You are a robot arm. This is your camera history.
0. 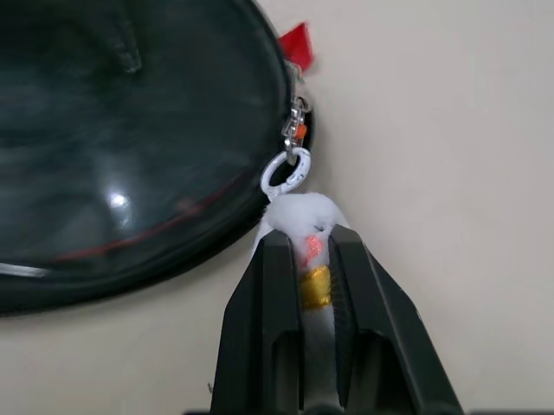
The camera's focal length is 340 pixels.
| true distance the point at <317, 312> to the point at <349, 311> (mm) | 15 |
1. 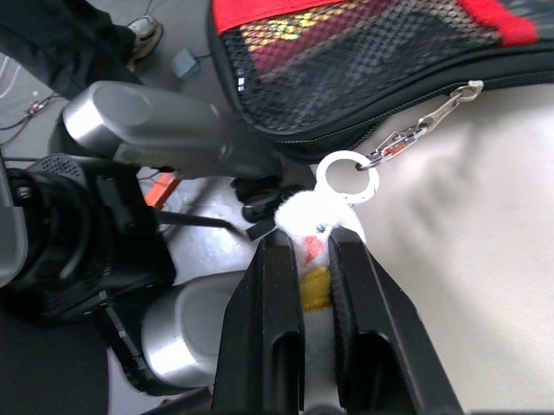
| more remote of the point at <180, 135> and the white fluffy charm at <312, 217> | point at <180, 135> |
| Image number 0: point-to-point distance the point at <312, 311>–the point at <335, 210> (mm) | 31 |
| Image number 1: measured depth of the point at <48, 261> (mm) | 236 |
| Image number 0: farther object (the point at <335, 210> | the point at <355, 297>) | point at <335, 210> |
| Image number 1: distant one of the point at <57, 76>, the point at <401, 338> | point at <57, 76> |
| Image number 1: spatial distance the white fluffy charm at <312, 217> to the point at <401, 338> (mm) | 41 |
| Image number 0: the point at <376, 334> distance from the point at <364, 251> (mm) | 21 |
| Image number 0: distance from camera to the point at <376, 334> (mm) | 60 |
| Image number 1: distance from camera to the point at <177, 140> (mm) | 409 |
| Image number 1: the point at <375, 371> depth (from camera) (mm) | 66 |
